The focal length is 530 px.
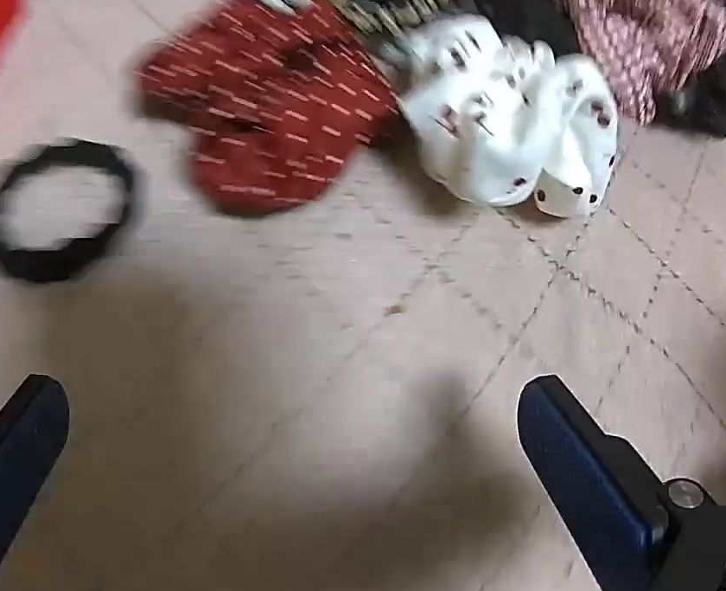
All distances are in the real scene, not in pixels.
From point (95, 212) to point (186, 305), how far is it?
0.041m

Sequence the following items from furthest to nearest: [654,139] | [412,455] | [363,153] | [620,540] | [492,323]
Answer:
[654,139] → [363,153] → [492,323] → [412,455] → [620,540]

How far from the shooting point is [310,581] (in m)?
0.096

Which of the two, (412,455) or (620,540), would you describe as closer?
(620,540)

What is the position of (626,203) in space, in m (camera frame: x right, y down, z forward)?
(0.094, -0.029, 0.170)

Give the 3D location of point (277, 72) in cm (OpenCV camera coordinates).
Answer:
(-2.5, -6.6, 14.8)

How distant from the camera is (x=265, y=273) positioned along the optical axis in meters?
0.133

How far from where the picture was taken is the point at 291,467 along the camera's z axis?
10.9 cm

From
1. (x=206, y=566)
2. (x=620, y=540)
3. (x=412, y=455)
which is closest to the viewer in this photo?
(x=620, y=540)

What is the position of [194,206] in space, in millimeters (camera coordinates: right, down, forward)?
(-46, -24, 140)

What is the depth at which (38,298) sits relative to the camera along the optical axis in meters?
0.117

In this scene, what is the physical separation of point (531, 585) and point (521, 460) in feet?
0.099

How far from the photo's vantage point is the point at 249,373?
0.118 meters

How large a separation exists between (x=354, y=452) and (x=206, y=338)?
4.3 cm

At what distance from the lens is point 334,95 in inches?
5.93

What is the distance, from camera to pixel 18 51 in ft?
0.540

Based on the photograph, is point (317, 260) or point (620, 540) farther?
point (317, 260)

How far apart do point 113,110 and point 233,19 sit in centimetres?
5.1

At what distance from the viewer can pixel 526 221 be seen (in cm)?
15.8

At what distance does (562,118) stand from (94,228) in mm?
143

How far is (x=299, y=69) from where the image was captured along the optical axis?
0.149 meters

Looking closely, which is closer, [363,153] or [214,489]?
[214,489]

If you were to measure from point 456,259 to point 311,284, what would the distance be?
0.041 metres
